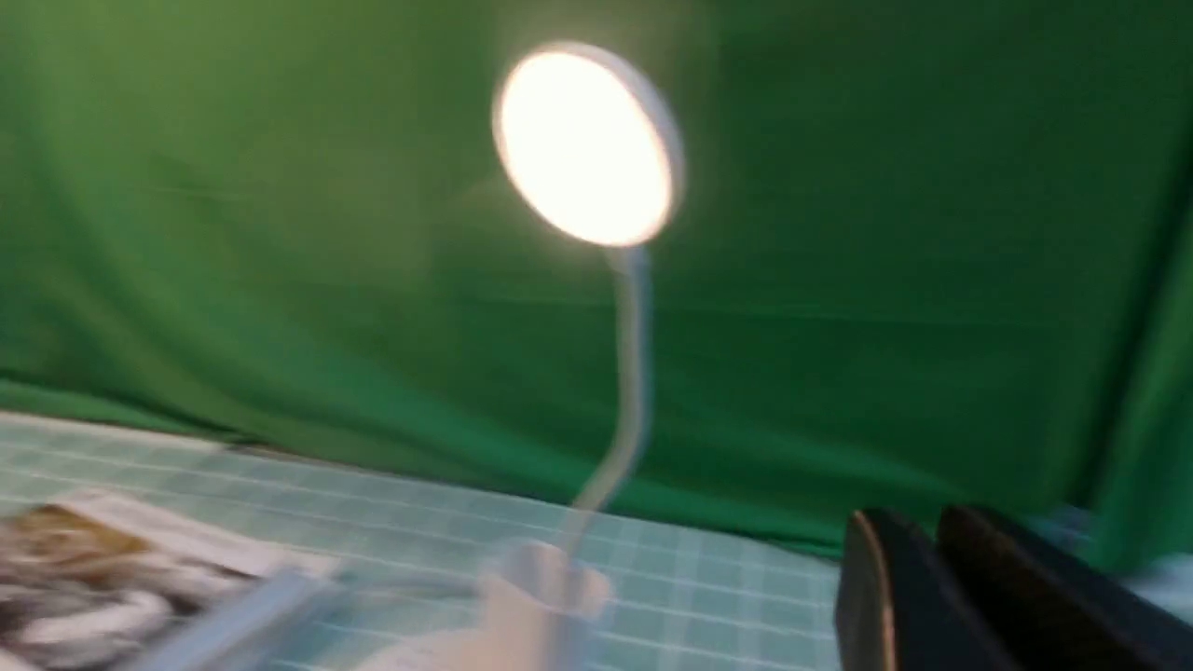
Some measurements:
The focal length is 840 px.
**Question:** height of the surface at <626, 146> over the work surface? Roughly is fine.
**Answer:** around 31 cm

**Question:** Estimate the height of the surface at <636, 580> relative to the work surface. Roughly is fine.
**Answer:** around 0 cm

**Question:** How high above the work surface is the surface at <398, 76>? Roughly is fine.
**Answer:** around 32 cm

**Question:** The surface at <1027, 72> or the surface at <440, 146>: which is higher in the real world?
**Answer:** the surface at <1027, 72>

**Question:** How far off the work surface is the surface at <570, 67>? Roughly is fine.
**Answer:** around 33 cm

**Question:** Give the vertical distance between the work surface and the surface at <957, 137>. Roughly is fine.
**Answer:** around 32 cm

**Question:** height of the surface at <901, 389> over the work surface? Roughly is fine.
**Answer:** around 14 cm

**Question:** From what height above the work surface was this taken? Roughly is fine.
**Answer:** around 33 cm

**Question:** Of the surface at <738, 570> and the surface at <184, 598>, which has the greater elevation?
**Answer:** the surface at <184, 598>

